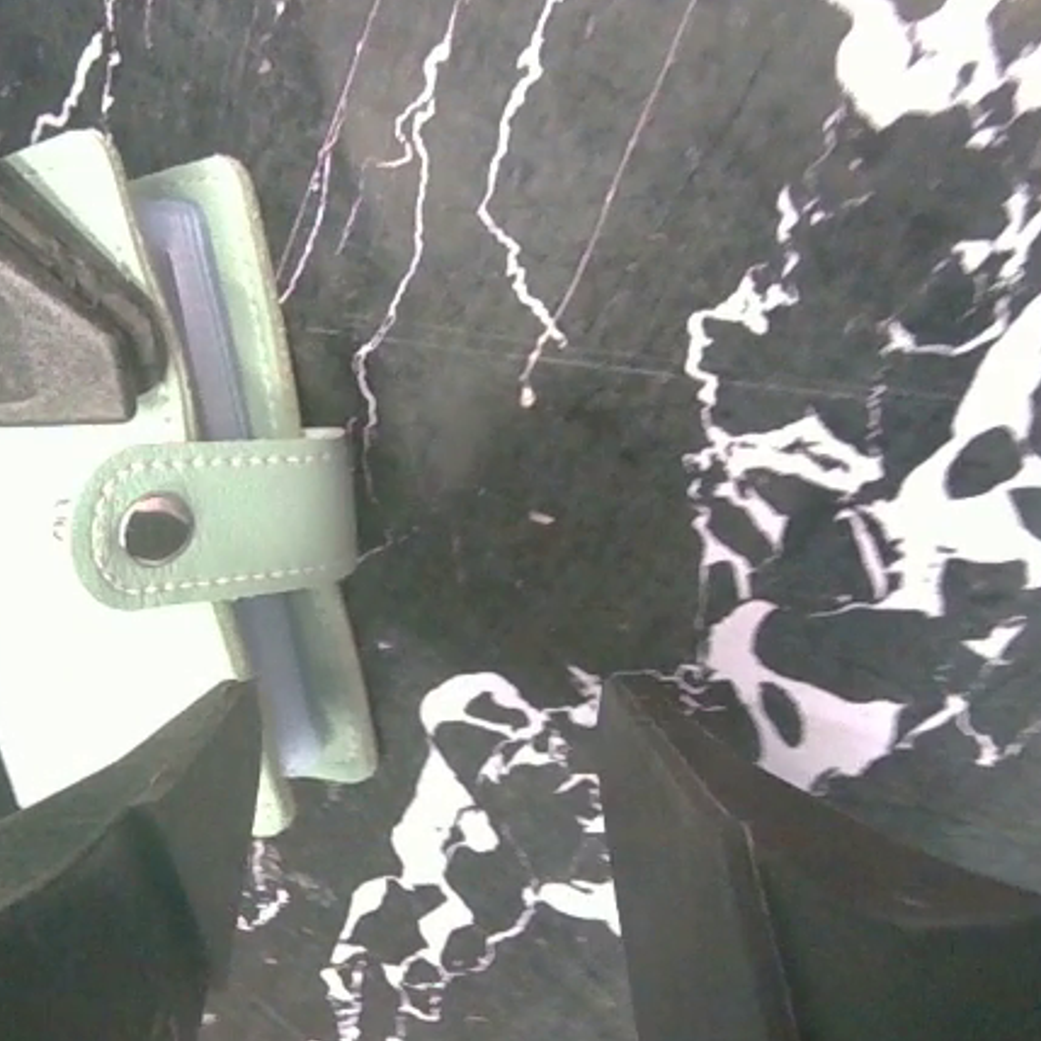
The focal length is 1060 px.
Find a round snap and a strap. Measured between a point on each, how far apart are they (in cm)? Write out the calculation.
Round snap: pixel (158, 513), depth ≈ 13.5 cm
Strap: pixel (265, 493), depth ≈ 14.3 cm
Gap in the image plane ≈ 1.3 cm
Depth gap = 14.3 - 13.5 = 0.8 cm
Distance = sqrt(gap in the image plane^2 + depth gap^2) = sqrt(1.3^2 + 0.8^2) = 1.5 cm
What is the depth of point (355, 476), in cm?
16.6
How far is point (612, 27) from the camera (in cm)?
12.5
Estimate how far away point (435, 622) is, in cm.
16.9
